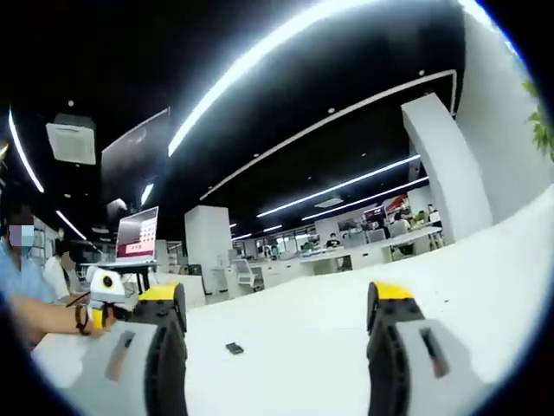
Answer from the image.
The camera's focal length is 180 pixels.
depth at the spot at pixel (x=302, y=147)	3.42 m
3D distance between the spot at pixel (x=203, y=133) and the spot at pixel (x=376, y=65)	2.74 m
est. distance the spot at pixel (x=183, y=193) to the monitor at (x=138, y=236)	4.02 m
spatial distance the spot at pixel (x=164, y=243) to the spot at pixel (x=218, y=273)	2.10 m
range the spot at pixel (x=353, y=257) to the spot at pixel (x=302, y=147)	2.26 m
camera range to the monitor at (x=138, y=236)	0.65 m
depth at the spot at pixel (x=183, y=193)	4.25 m
